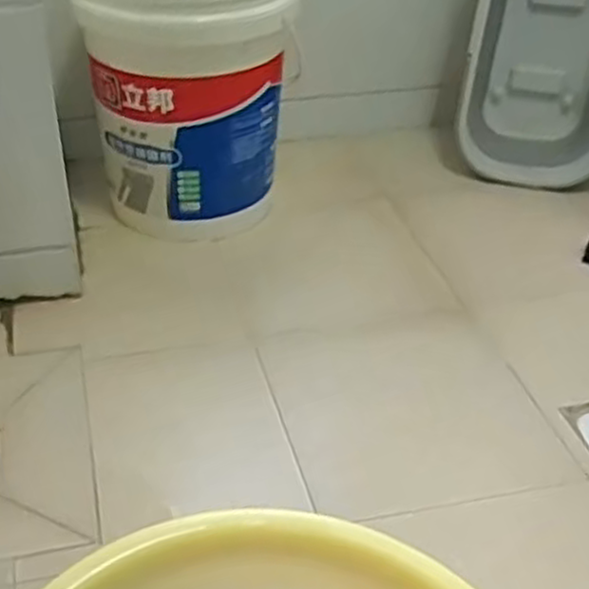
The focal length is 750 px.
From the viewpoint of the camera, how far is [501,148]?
1.451m

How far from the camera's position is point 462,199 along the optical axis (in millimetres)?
1270

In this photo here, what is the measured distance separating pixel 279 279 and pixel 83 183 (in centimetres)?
42.1

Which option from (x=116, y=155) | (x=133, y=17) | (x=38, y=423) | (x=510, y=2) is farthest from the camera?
(x=510, y=2)

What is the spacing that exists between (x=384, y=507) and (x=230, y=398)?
0.217m

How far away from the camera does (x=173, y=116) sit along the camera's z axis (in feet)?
3.267

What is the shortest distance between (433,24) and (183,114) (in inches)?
20.75

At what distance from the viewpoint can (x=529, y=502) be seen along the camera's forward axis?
794 mm

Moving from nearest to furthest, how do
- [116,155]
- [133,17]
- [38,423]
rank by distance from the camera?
[38,423] → [133,17] → [116,155]

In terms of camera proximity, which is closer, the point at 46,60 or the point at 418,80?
the point at 46,60

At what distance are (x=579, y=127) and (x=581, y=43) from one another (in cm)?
13.7

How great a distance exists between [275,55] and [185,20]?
0.150 meters

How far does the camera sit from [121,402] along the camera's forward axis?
86.3 centimetres

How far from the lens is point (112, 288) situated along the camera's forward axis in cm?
103.4

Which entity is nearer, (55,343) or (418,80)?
(55,343)

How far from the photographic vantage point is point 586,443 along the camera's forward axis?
0.869 metres

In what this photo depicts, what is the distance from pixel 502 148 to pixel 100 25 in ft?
2.649

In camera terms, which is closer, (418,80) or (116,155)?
(116,155)

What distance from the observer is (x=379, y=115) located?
150.2cm

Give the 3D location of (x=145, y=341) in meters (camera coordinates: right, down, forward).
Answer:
(-0.190, 0.060, 0.948)

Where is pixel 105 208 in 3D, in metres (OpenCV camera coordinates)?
(-0.305, -0.138, 1.212)

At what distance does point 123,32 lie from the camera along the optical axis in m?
0.936

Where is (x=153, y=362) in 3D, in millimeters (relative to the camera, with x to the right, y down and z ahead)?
(-175, 84, 920)
